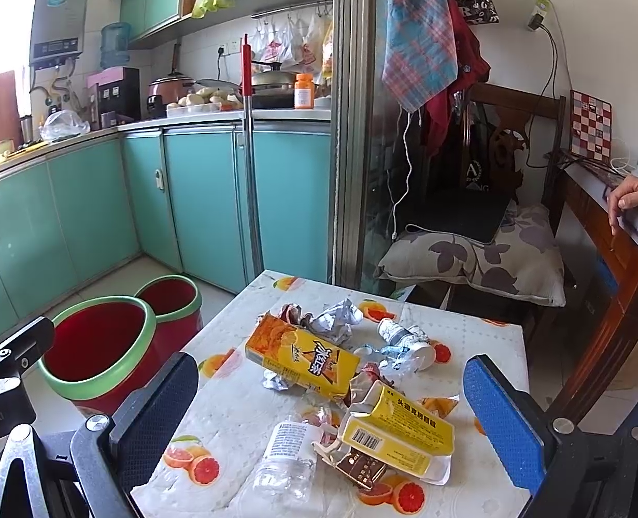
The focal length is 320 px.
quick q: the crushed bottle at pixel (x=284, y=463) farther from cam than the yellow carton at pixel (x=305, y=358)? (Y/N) N
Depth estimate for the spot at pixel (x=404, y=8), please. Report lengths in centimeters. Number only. 49.2
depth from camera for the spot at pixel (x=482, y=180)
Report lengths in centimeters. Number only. 106.8
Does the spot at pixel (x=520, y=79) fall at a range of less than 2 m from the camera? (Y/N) Y
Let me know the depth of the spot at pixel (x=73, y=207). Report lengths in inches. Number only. 47.3
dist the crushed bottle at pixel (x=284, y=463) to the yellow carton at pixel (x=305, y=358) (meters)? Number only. 0.130
